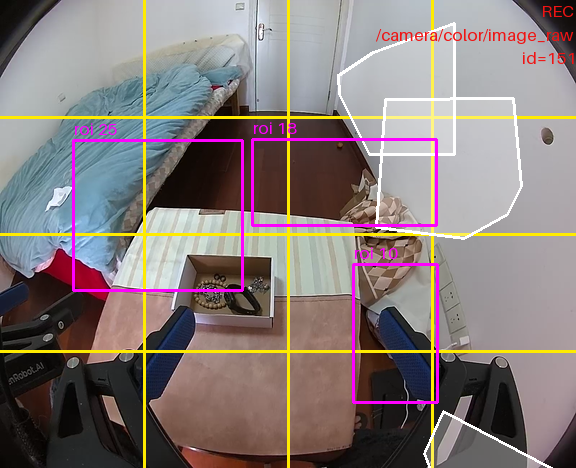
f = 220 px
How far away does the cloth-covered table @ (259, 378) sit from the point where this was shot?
34.7cm
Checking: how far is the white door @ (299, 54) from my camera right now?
160.6cm
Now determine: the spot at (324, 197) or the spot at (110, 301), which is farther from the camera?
The spot at (324, 197)
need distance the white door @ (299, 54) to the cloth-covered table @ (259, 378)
248.7cm
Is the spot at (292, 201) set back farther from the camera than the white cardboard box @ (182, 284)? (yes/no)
Yes
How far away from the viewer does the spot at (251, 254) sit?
50.6cm
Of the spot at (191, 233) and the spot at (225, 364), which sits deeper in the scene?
The spot at (191, 233)
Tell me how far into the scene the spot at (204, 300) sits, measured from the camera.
42.9cm
